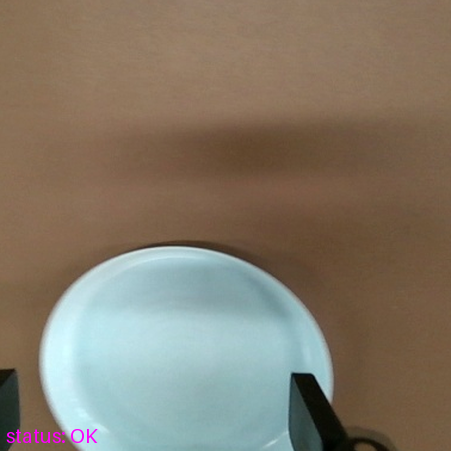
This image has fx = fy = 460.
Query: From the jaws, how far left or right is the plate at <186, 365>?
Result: 10 millimetres right.
